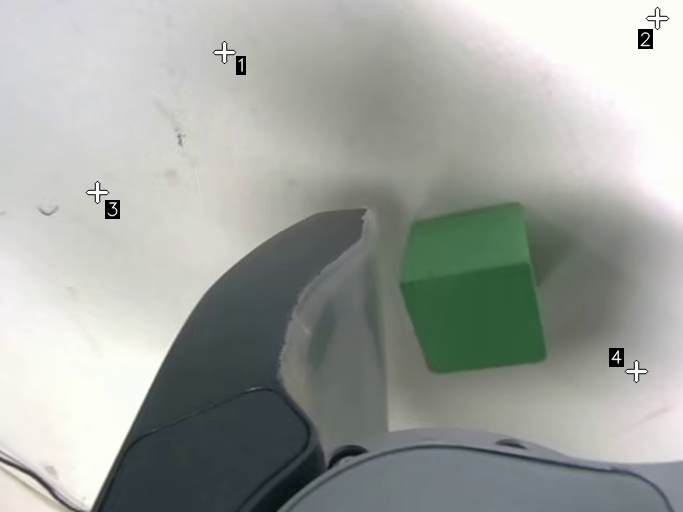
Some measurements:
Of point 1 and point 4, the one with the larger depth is point 4.
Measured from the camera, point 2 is 0.150 metres away.
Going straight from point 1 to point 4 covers 0.199 metres.
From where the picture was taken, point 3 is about 0.226 metres away.
